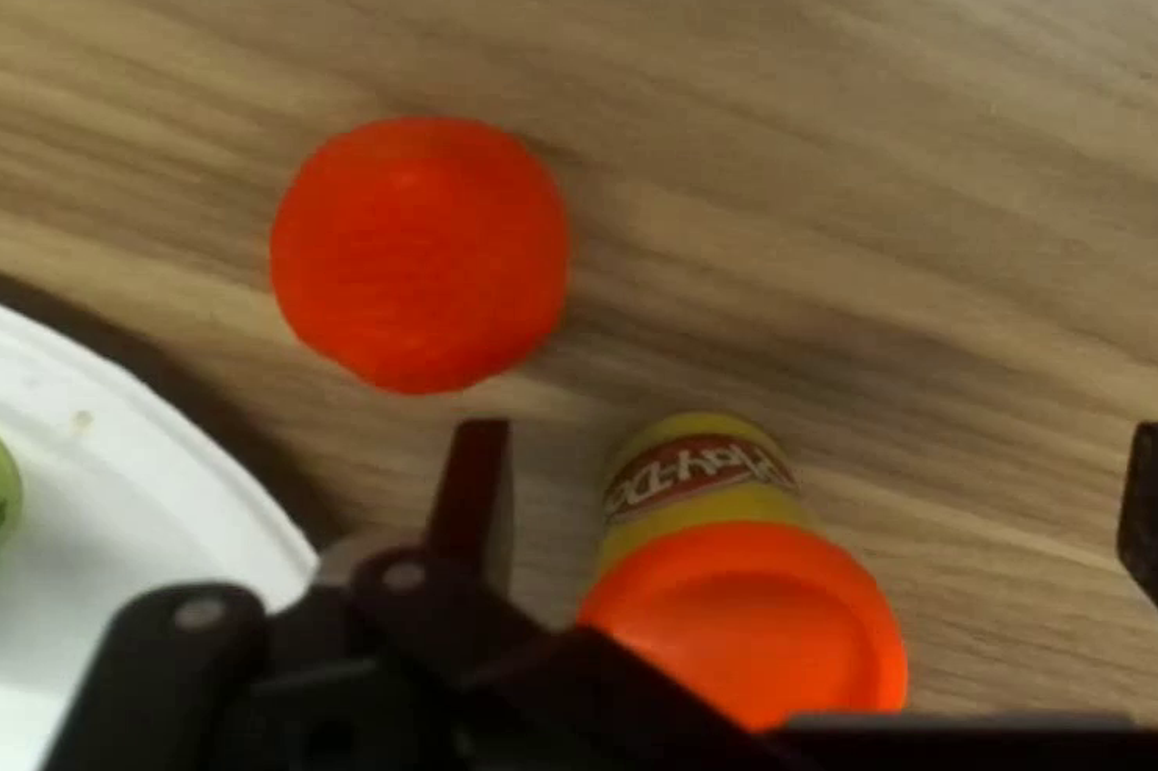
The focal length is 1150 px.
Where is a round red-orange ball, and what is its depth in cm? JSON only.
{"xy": [421, 254], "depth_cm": 15.6}
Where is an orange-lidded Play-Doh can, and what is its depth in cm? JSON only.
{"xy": [750, 624], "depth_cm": 16.6}
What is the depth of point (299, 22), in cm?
18.8
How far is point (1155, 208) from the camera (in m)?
0.205
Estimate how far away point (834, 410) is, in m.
0.218
